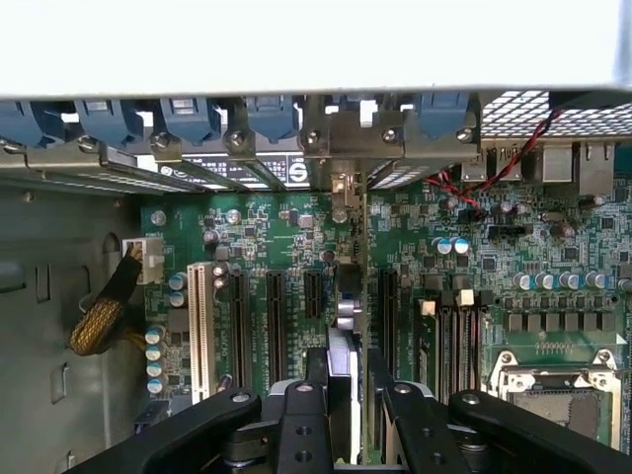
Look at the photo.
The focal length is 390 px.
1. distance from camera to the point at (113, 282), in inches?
Its depth is about 6in.
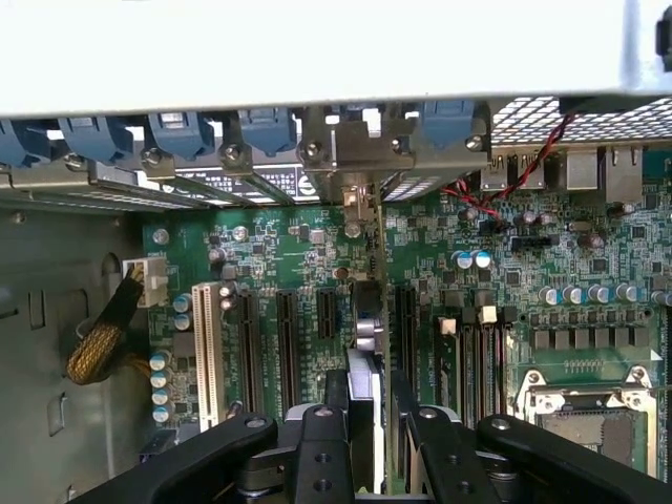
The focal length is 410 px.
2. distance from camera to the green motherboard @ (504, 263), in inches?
Its depth is about 8in.
